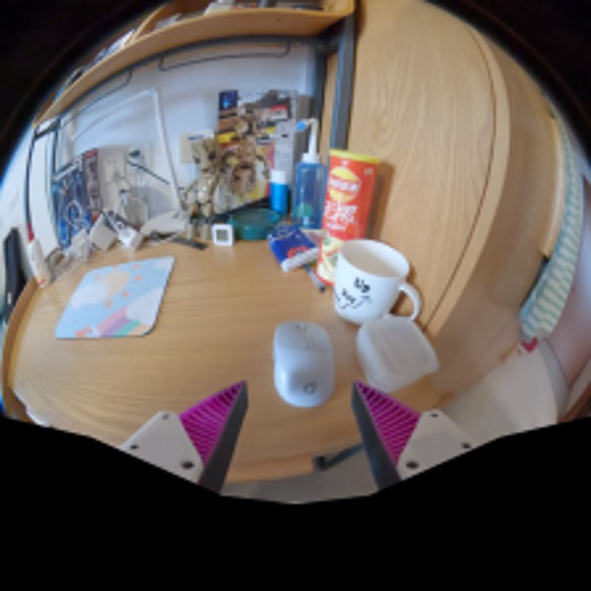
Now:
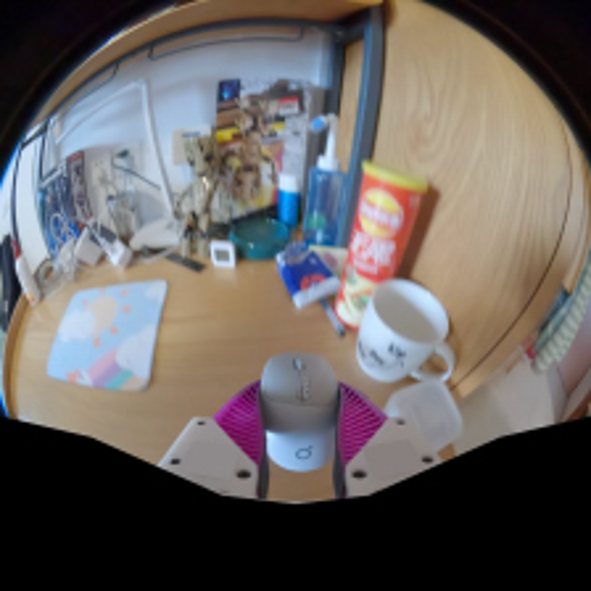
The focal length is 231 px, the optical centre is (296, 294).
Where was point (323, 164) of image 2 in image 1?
[306, 159]
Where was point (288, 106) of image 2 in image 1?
[278, 113]
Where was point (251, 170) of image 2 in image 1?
[247, 167]
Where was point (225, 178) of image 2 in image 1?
[225, 174]
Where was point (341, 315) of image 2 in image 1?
[321, 274]
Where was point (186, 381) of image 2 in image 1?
[187, 324]
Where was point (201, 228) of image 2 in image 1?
[205, 214]
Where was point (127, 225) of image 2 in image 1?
[138, 216]
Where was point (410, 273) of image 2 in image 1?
[378, 237]
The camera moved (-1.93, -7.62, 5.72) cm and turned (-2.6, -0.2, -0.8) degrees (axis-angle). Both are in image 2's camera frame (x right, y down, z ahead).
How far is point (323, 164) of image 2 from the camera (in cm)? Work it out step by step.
In image 1: (306, 159)
Lens distortion: too large to triangulate
Estimated depth ≈ 35.4 cm
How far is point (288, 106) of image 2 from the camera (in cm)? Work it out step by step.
In image 1: (278, 113)
Lens distortion: too large to triangulate
Estimated depth ≈ 34.5 cm
